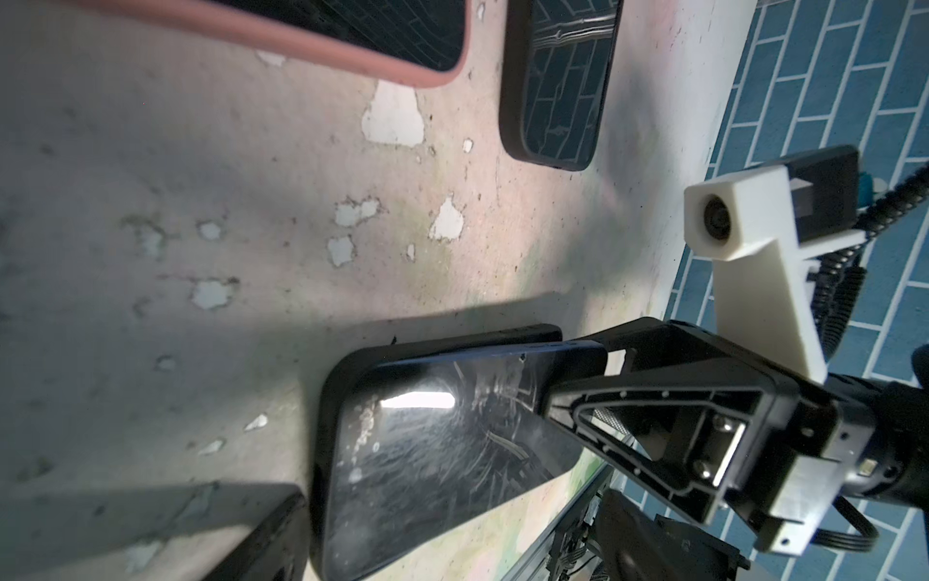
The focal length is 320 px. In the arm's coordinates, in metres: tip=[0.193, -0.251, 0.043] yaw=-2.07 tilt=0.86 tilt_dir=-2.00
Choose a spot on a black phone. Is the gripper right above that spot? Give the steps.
Black phone: at (559, 47)
Spot straight below the gripper: (403, 469)
Offset right in the image ≈ 0.091 m
Offset up in the image ≈ 0.124 m
Image right, in the arm's axes = (cos(yaw), sin(yaw)) = (cos(-2.07), sin(-2.07)) = (-0.479, -0.878)
Image up, in the arm's axes = (-sin(yaw), cos(yaw)) = (0.878, -0.479)
Move = offset right × image right + offset up × image up = 0.091 × (-0.479, -0.878) + 0.124 × (0.878, -0.479) = (0.065, -0.139) m
Target = tip + move = (0.193, -0.251) + (0.065, -0.139) = (0.258, -0.390) m
Distance to move = √(0.065² + (-0.139)²) = 0.153 m
Lined up (within 0.02 m)? 0.153 ≥ 0.02, so no
